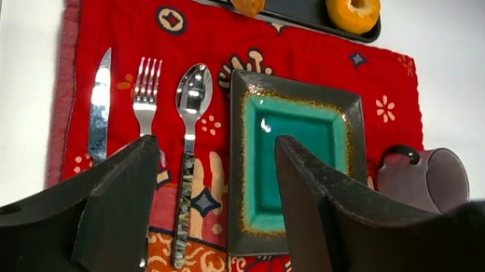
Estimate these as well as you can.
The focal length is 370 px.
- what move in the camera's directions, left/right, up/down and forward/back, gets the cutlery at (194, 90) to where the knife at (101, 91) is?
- Left 8.9 cm, down 0.2 cm, back 3.6 cm.
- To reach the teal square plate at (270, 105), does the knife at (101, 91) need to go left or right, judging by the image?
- Right.
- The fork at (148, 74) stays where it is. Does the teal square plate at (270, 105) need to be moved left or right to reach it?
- Left.
